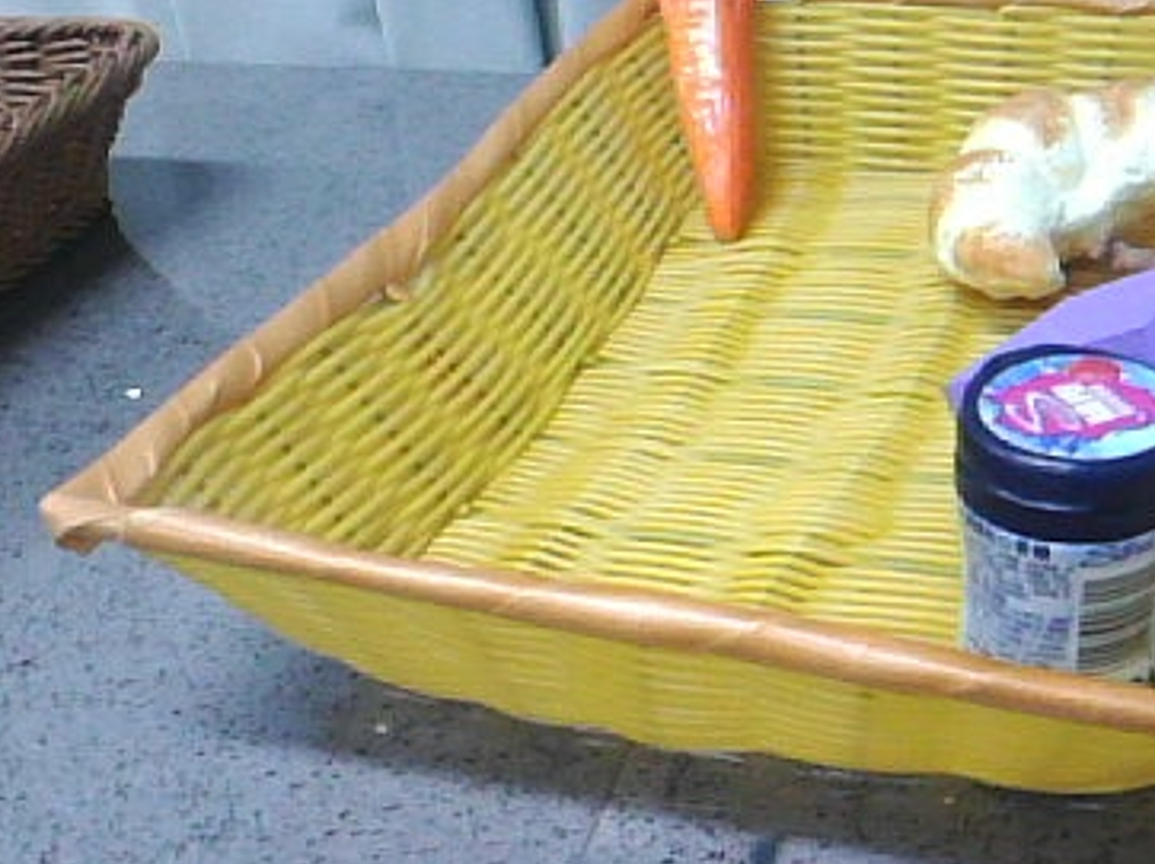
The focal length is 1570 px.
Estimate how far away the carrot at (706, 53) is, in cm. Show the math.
Actual size ≈ 3.4 cm
Opposite edges: (666, 57), (759, 49)
Apparent size = √((759 - 666)² + (57 - 49)²) = 93 px
Depth = focal length · actual size / apparent size = 1570 · 3.4 / 93 = 57.4 cm
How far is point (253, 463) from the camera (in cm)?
38.6
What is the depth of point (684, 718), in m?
0.34
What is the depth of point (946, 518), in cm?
42.9
